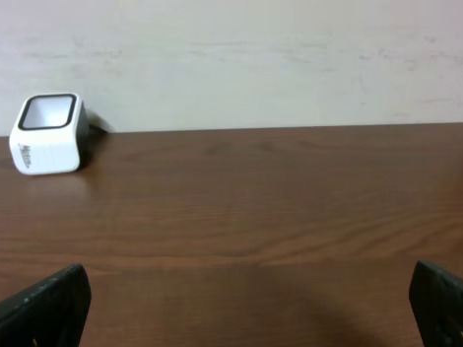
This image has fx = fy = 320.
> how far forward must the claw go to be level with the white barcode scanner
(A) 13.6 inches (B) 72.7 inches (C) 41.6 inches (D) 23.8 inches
(A) 13.6 inches
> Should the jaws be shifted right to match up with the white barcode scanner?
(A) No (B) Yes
(A) No
